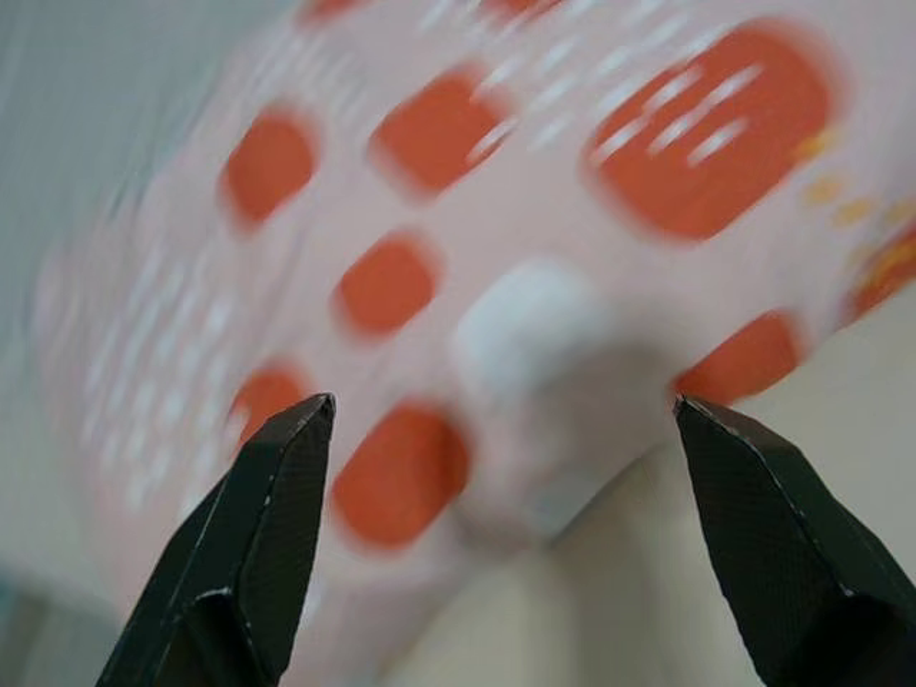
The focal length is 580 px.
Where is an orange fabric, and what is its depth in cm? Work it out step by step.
Location: (408, 468)
Edges: (350, 528), (452, 425)
Size in pixels = √((452 - 350)² + (528 - 425)²) = 145 px
Real size ≈ 5.1 cm
Distance from the camera = focal length × real size / size in pixels = 580 × 5.1 / 145 = 20.4 cm
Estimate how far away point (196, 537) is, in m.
0.071
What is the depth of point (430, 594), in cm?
21.3
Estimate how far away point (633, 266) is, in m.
0.190
